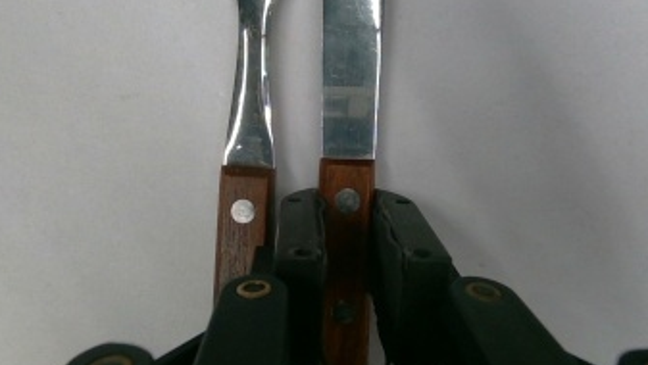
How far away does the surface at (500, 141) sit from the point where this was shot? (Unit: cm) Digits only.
10.7
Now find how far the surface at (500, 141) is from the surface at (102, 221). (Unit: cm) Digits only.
10.4
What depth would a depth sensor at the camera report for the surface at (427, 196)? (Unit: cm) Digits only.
10.8
